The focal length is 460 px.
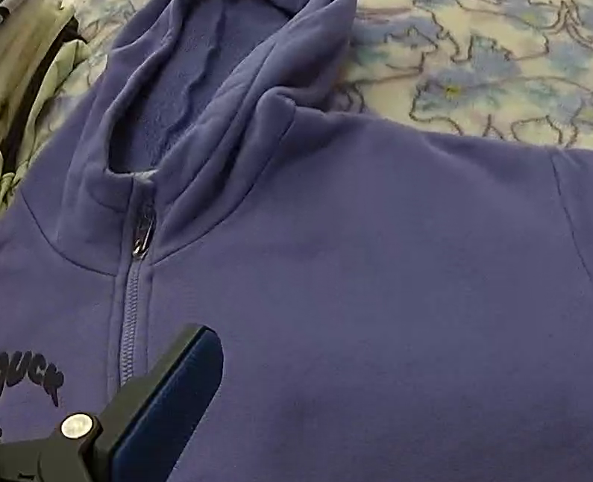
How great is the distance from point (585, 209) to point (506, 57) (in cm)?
15.0

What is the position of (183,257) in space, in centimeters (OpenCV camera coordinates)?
(-6.3, 0.9, 24.9)

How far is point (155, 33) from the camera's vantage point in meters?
0.34

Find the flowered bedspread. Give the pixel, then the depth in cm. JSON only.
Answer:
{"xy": [562, 23], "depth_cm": 30.5}

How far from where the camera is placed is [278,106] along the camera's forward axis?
0.813ft

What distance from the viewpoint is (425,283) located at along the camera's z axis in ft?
0.67

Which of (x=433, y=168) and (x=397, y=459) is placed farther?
(x=433, y=168)

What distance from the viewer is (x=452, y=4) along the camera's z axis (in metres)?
0.34

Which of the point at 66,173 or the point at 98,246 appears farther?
the point at 66,173

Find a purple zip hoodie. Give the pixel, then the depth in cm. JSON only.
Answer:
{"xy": [412, 262], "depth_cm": 21.3}

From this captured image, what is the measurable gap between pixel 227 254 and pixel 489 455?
6.30 inches

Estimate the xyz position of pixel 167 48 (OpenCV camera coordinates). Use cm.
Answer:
(-10.6, -14.3, 32.3)

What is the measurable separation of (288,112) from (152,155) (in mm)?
105

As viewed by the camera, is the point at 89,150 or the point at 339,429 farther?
the point at 89,150

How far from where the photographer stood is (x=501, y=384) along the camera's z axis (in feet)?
0.55

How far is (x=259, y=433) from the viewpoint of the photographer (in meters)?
0.18

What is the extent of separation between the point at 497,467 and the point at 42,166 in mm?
332

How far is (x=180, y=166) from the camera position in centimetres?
26.0

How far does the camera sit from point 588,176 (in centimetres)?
21.5
